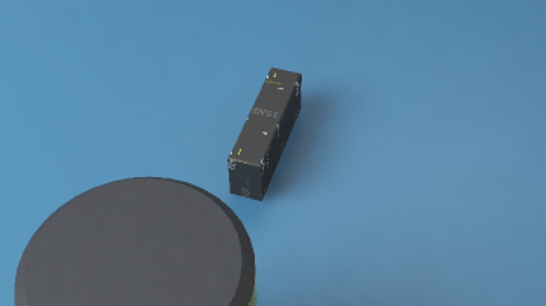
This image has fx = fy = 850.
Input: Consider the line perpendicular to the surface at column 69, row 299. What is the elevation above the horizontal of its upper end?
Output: 90°.
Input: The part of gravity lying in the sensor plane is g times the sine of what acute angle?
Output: 41°.
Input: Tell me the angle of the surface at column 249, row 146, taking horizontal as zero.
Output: 0°.
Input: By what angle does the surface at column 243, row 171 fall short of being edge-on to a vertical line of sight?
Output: 0°.
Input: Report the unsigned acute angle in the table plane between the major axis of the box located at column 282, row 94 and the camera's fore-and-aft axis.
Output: 19°.
